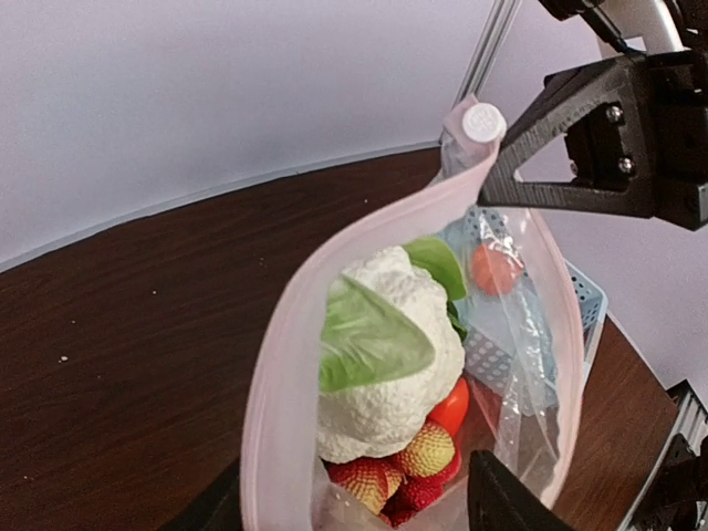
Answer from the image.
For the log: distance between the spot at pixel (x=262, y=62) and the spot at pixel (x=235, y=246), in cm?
They're about 25.2cm apart.

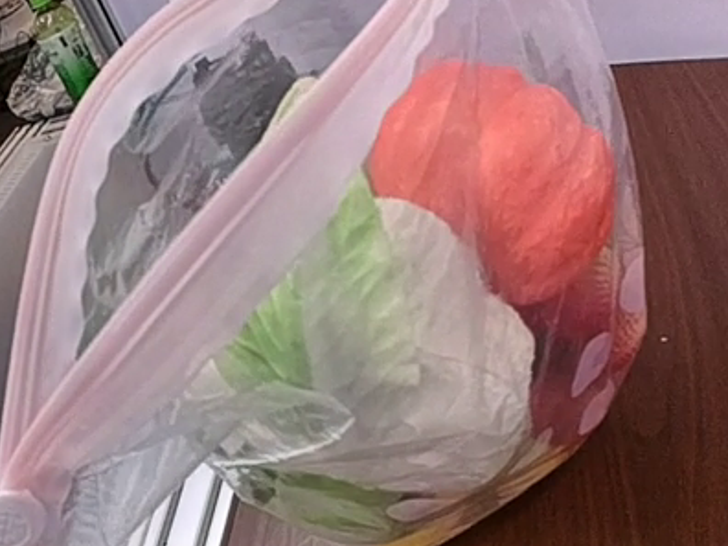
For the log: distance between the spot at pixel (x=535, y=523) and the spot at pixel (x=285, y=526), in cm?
They're about 15.4cm apart.

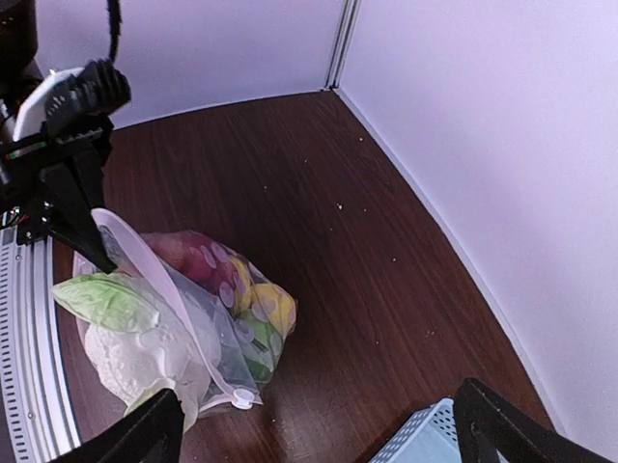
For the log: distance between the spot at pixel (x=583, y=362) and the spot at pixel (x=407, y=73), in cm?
They're about 64.5cm apart.

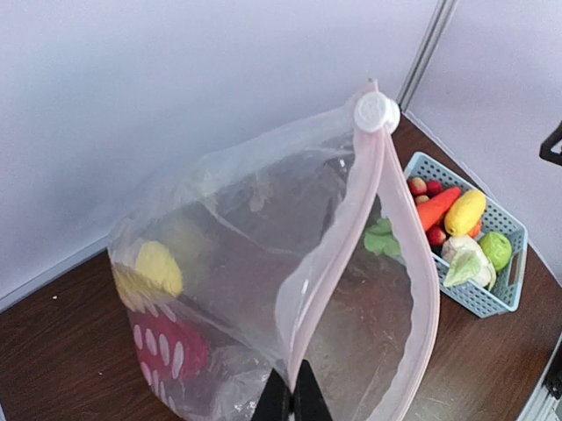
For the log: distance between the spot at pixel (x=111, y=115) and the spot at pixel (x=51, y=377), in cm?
They're about 41.3cm apart.

